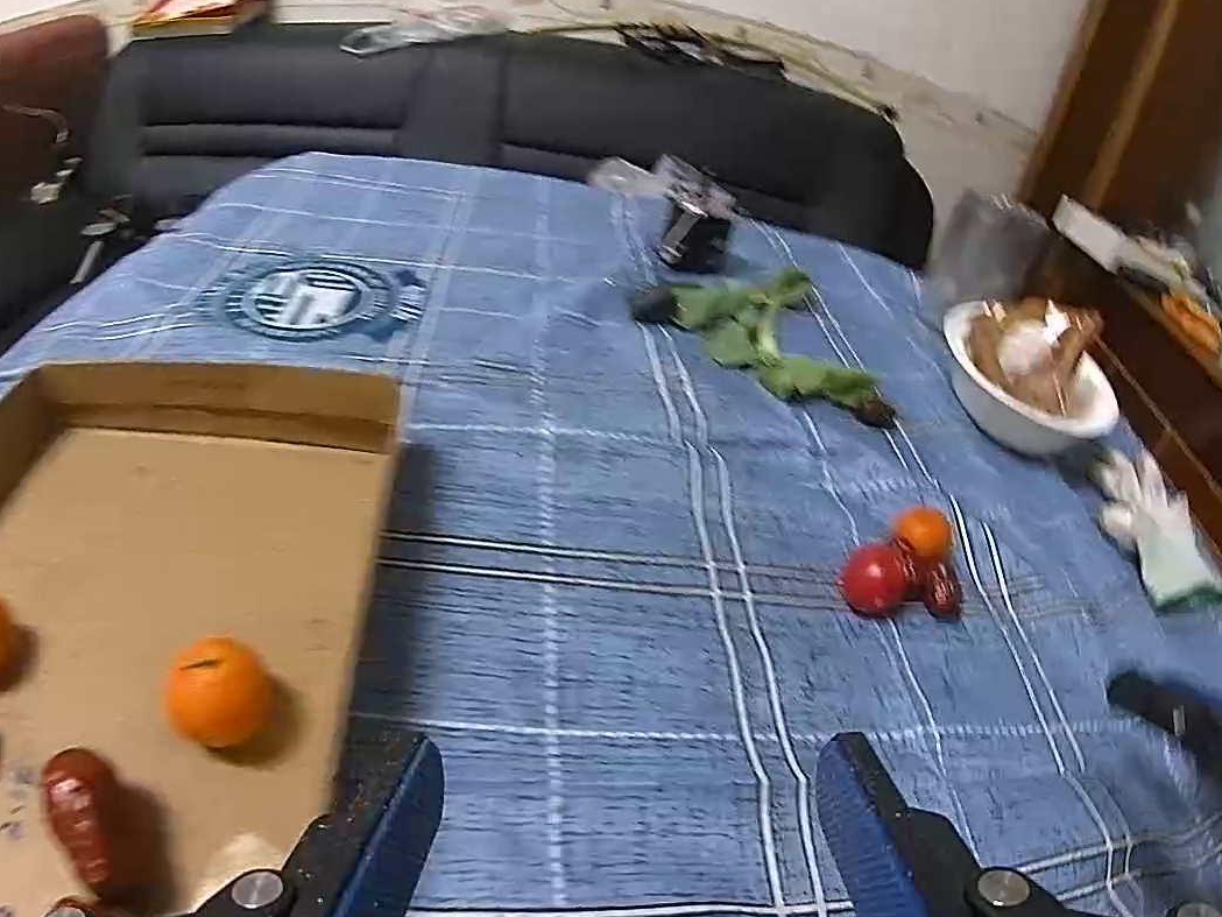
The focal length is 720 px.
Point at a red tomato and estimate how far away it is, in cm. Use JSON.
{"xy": [877, 578], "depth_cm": 30.8}
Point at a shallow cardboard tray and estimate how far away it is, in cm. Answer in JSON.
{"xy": [140, 510], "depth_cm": 25.7}
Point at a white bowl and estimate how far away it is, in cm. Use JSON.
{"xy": [1019, 425], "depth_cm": 44.5}
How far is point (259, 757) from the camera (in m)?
0.20
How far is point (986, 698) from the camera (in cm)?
29.5
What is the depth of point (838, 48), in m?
1.24
